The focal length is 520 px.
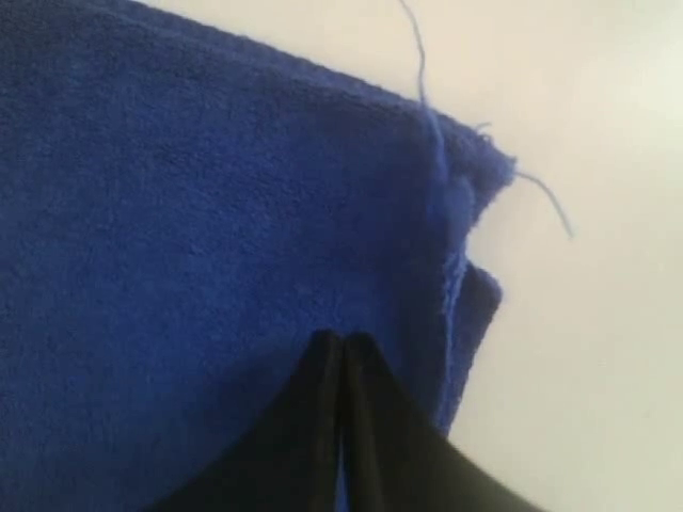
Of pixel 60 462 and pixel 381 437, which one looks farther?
pixel 60 462

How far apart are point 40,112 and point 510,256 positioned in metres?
0.116

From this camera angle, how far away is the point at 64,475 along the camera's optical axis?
117mm

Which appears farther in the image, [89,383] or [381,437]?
[89,383]

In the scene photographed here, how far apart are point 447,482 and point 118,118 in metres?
0.103

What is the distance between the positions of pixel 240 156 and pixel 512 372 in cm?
8.4

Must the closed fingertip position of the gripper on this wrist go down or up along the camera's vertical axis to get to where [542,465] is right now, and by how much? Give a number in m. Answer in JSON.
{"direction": "down", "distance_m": 0.025}

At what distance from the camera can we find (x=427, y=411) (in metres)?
0.123

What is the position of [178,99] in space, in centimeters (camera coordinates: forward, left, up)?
(12.3, 3.8, 3.1)

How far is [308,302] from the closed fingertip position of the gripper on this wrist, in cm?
1.7

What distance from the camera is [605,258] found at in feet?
0.431

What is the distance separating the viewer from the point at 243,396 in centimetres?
12.0

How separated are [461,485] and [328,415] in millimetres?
25

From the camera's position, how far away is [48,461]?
11.7 centimetres

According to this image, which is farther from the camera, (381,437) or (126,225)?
(126,225)

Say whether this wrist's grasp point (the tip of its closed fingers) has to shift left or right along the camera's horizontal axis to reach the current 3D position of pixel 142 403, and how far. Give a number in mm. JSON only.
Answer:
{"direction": "left", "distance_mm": 44}

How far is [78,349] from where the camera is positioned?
118 millimetres

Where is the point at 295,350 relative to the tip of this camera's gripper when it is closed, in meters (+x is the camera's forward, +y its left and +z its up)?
(0.001, 0.010, 0.005)

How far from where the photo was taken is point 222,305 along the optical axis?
0.396 ft

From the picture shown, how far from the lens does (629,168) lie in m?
0.132

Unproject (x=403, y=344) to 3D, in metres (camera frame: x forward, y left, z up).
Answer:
(0.123, -0.015, -0.026)

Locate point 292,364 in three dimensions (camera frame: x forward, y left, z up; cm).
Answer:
(12.1, 1.1, -3.0)

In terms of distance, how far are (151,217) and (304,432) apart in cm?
6.7

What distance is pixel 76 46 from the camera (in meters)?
0.122

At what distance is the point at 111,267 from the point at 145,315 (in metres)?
0.013
